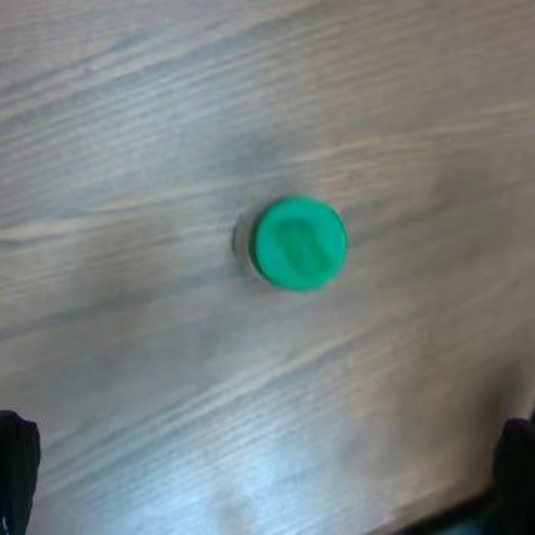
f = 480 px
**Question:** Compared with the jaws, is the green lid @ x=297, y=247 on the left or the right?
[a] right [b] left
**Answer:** a

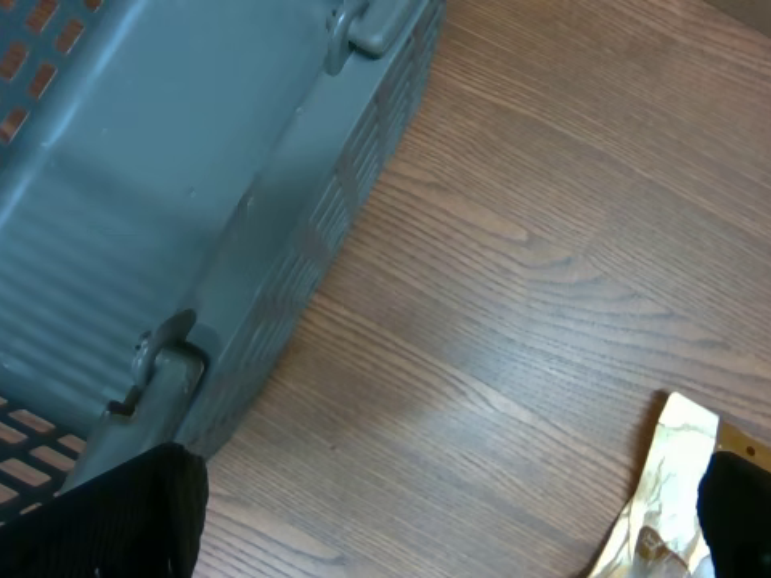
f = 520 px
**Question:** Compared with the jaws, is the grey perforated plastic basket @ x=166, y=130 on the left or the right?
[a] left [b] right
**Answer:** a

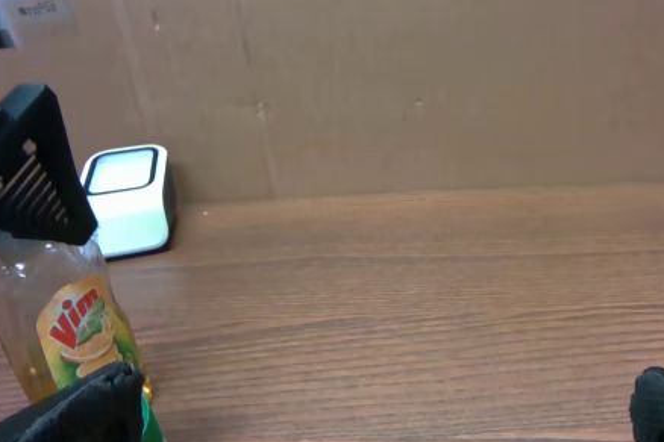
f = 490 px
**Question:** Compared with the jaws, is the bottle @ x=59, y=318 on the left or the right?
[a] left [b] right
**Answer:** a

